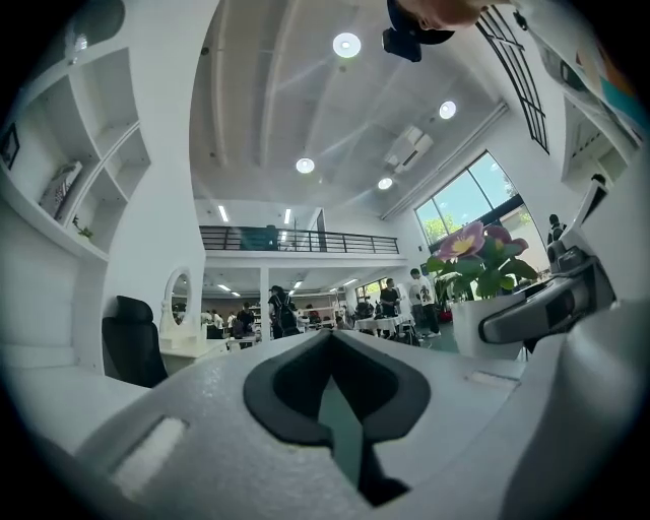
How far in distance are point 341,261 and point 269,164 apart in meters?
3.945

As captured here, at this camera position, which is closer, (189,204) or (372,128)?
(189,204)

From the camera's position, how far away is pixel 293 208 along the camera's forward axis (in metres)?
5.507

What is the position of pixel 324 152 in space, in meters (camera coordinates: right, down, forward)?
(-0.081, -3.233, 4.172)

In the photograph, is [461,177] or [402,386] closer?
[402,386]

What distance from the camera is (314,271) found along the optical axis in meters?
5.002

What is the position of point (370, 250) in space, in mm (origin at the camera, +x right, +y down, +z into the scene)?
(1592, -279, 5539)

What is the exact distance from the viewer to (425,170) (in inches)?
171.62

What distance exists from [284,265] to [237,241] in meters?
1.801

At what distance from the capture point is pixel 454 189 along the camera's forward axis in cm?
425.1

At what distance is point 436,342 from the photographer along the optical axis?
2.593 metres

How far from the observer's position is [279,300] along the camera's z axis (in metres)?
2.756

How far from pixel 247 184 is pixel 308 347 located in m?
5.866

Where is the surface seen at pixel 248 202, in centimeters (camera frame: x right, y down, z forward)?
(-278.4, -195.8, 490.2)

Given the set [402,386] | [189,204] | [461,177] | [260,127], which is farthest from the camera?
[461,177]

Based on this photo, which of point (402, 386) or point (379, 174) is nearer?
point (402, 386)

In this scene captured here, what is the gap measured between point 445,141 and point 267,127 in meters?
5.525

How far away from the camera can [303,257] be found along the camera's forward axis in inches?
182.12

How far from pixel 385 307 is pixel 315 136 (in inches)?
200.34

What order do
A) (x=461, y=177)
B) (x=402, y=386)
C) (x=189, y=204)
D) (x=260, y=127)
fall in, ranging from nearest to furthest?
(x=402, y=386), (x=189, y=204), (x=260, y=127), (x=461, y=177)

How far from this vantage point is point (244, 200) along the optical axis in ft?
16.131

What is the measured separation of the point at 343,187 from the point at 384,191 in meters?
1.642

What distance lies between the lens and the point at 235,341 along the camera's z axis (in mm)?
2995
